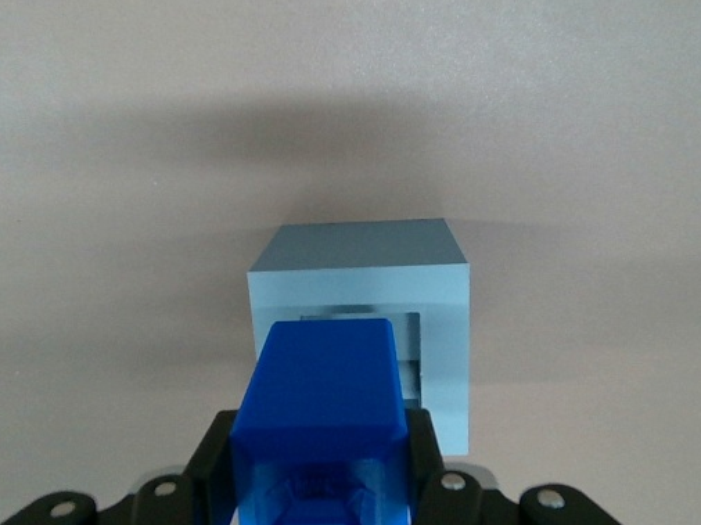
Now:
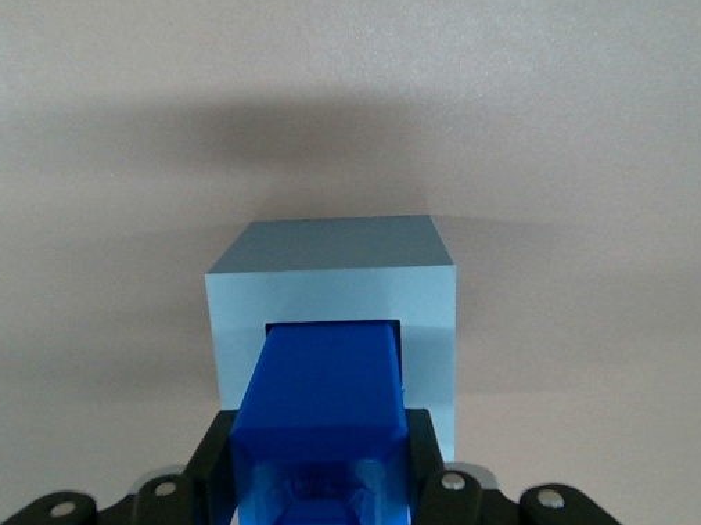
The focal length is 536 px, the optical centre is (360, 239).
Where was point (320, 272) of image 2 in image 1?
[348, 270]
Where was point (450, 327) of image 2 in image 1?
[464, 321]
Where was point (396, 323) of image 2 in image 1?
[416, 317]
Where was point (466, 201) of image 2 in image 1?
[477, 206]
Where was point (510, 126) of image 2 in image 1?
[518, 137]
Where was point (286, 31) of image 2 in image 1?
[313, 52]
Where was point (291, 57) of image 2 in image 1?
[318, 76]
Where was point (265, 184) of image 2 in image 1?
[293, 191]
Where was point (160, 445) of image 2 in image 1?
[195, 430]
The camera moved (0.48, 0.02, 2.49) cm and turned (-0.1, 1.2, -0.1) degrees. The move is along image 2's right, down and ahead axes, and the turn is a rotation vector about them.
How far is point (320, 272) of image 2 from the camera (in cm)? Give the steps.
In image 1: (348, 270)
Lens distortion: small
Without the rotation = (348, 270) rotated by (0.1, -1.2, 0.1) degrees = (337, 269)
Disparity in x = 337 - 320 = 17 px
Pixels from centre = 337 - 360 = -23 px
Depth = (focal length * move right - pixels from centre * move ahead) / disparity = (536 * 0.48 - (-23) * 2.49) / 17 = (257.28 - (-57.27)) / 17 = 314.55 / 17 = 18.5 cm
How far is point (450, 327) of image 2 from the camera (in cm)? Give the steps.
In image 1: (464, 321)
Lens distortion: small
Without the rotation = (464, 321) rotated by (0.1, -1.2, 0.1) degrees = (452, 320)
Disparity in y = 320 - 327 = -7 px, too small to triangulate
Depth ~ 19.6 cm
